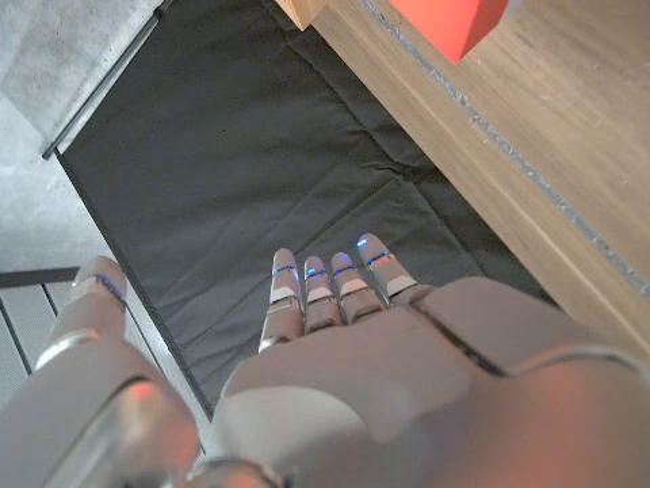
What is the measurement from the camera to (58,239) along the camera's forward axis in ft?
4.430

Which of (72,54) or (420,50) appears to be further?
(72,54)

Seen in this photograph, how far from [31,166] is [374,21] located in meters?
1.314

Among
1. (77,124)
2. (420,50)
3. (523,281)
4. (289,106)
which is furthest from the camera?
(77,124)

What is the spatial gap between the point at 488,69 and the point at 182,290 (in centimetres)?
84.2

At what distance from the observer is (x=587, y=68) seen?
221mm

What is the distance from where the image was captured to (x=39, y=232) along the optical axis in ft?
4.099

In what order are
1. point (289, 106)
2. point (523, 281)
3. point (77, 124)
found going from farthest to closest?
point (77, 124)
point (289, 106)
point (523, 281)

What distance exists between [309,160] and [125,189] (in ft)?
1.994

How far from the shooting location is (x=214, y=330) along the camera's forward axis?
32.91 inches

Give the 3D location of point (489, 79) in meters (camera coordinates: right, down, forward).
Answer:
(0.145, -0.137, 0.307)

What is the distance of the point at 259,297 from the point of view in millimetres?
799

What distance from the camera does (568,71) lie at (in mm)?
233

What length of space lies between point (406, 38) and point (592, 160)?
0.216 metres

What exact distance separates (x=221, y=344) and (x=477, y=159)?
73.5cm

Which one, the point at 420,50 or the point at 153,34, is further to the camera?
the point at 153,34

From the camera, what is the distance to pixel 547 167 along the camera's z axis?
33.6 centimetres

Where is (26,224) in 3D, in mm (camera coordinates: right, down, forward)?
(-1352, -83, 1161)

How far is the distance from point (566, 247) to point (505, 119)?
7.05 inches

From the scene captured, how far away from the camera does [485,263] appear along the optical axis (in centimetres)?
68.6

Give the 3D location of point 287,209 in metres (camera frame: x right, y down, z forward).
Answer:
(-0.100, -0.080, 0.767)

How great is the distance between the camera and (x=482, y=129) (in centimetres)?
38.4

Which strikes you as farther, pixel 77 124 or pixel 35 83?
pixel 77 124
